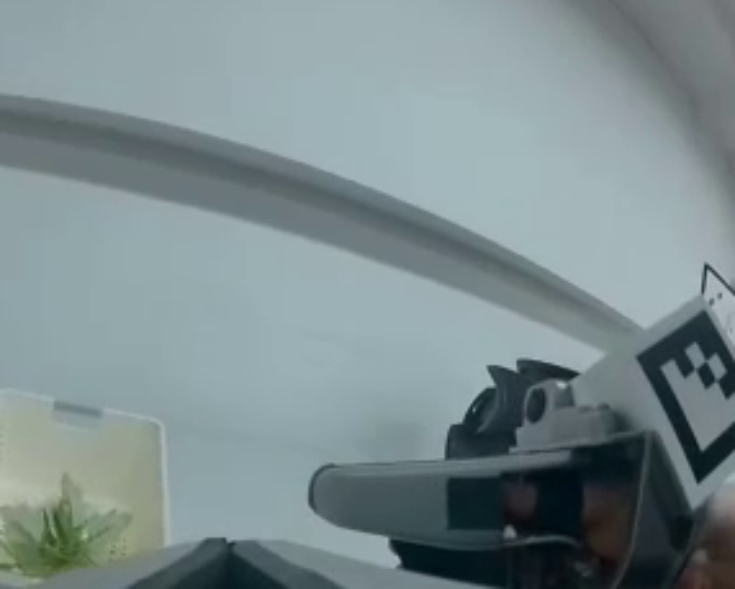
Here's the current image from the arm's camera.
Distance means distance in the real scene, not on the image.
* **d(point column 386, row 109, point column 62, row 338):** 1.138 m
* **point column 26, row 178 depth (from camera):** 0.772 m
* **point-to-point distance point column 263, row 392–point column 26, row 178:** 0.923 m
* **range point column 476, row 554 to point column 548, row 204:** 1.592 m
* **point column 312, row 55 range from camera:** 1.047 m
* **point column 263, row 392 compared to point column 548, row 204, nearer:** point column 263, row 392
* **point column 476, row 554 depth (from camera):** 0.143 m
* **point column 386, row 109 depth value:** 1.163 m
